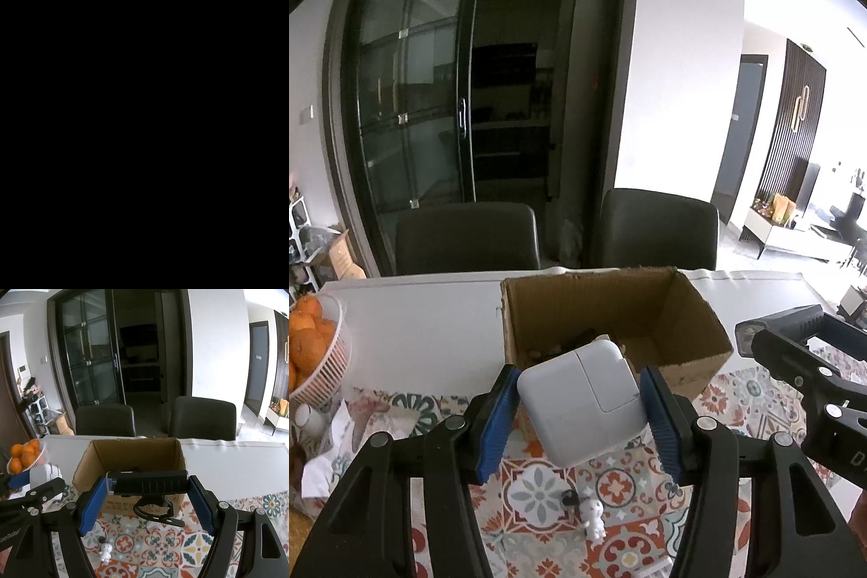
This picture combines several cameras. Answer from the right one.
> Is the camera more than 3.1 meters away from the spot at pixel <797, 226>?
no
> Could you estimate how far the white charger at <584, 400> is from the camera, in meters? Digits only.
0.094
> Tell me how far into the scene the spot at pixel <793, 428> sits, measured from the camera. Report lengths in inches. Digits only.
12.2
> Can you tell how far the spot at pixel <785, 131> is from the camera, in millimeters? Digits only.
1715
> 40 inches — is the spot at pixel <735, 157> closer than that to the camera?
no
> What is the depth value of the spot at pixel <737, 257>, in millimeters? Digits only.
2235
